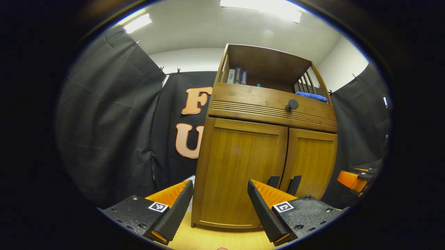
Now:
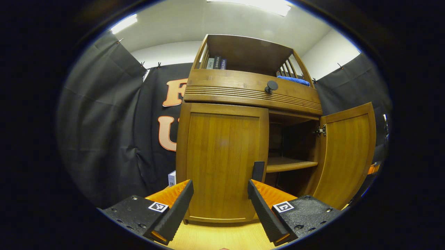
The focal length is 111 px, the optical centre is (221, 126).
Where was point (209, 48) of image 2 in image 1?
[230, 58]
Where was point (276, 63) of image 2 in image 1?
[295, 76]
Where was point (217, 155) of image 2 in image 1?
[236, 168]
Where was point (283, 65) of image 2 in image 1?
[301, 77]
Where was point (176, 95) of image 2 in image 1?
[196, 104]
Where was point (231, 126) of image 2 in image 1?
[252, 143]
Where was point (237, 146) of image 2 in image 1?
[255, 161]
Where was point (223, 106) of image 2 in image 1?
[245, 123]
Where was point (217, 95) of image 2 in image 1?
[240, 112]
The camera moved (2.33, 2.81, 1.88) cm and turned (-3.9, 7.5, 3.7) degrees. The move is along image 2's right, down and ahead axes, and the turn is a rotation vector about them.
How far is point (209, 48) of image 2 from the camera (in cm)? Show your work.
Same point in image 1: (230, 58)
Lens distortion: too large to triangulate
Depth by eye: about 53.2 cm
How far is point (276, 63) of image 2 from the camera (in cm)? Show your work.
Same point in image 1: (295, 76)
Lens distortion: too large to triangulate
Depth by eye: about 59.8 cm
